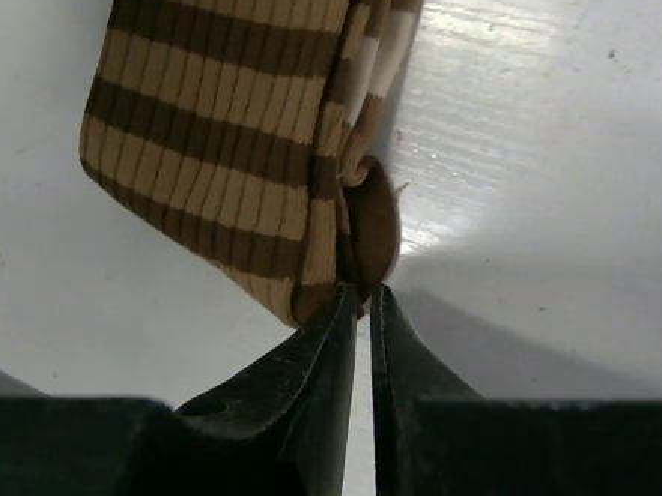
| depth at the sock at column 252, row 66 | 154 millimetres |
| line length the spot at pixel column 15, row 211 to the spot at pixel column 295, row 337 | 161 millimetres |
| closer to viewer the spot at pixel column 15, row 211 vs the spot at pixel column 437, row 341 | the spot at pixel column 437, row 341 |
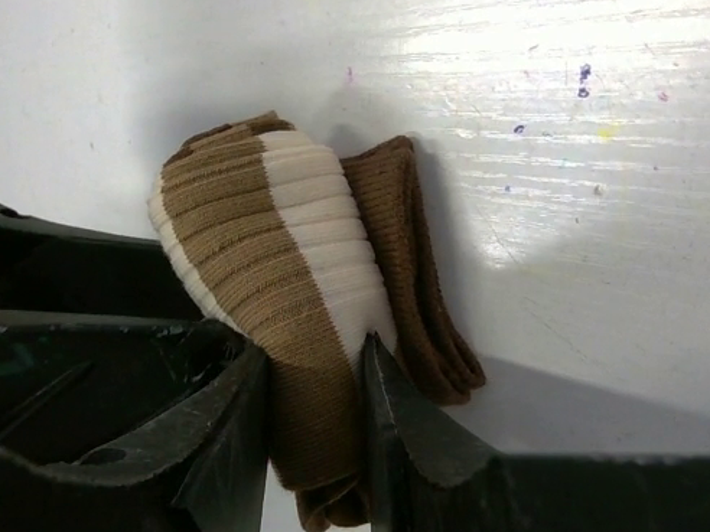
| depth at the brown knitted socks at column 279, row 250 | 129 millimetres |
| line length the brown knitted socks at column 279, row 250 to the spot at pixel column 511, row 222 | 53 millimetres |
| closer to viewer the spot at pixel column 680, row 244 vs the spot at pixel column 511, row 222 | the spot at pixel column 680, row 244 |
